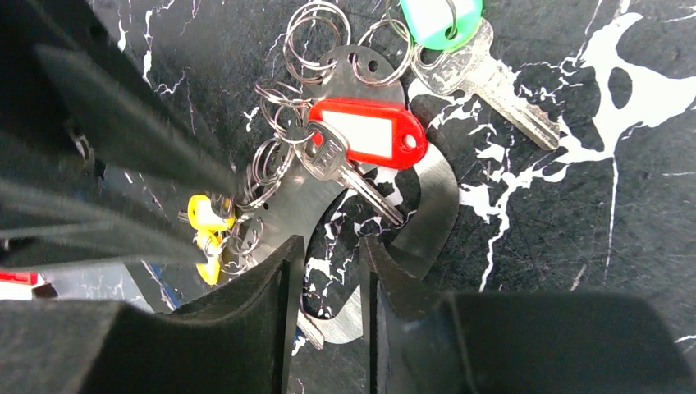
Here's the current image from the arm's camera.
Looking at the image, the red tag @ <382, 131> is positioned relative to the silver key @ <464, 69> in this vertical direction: down.
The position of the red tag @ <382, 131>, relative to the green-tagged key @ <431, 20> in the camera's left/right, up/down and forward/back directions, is 1.3 cm left, 3.0 cm down and 1.9 cm forward.
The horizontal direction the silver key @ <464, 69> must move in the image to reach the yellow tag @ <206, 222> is left.
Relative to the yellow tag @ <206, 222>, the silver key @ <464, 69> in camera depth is closer.
